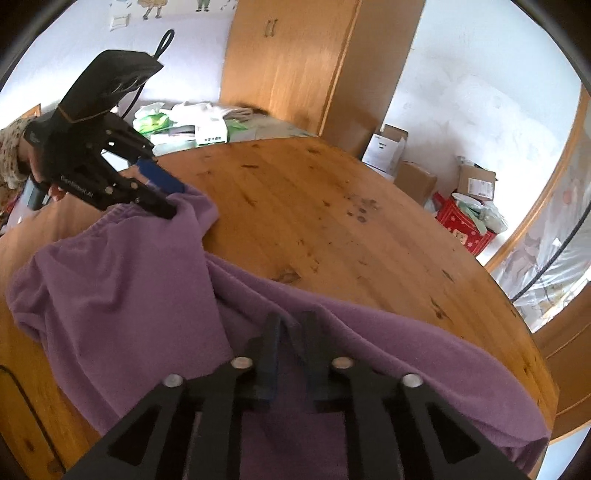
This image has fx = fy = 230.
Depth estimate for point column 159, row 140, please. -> Estimated at 54.3 centimetres.
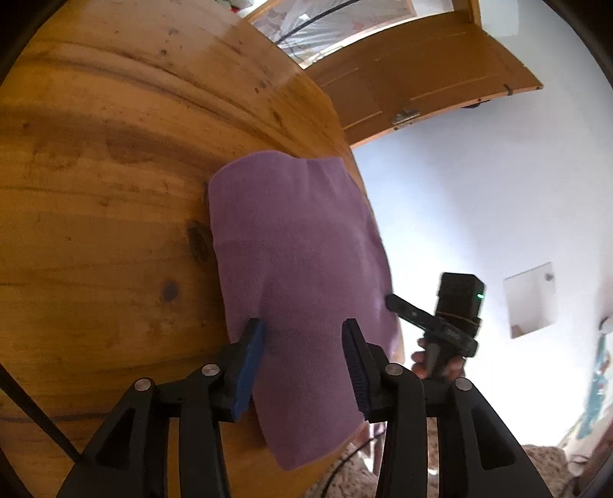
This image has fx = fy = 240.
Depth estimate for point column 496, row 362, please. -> Estimated at 102.5 centimetres.
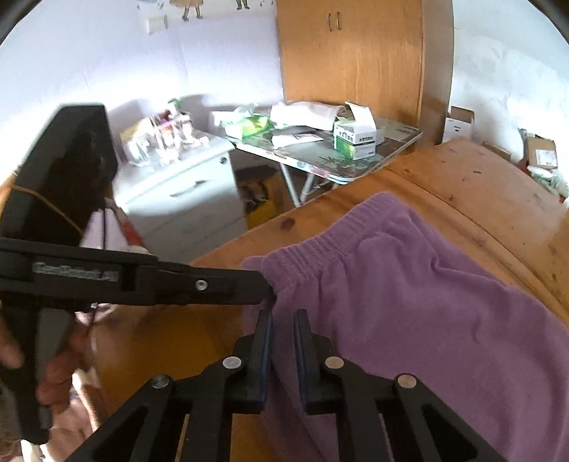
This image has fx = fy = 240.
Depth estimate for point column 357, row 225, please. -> Estimated at 16.3 centimetres.
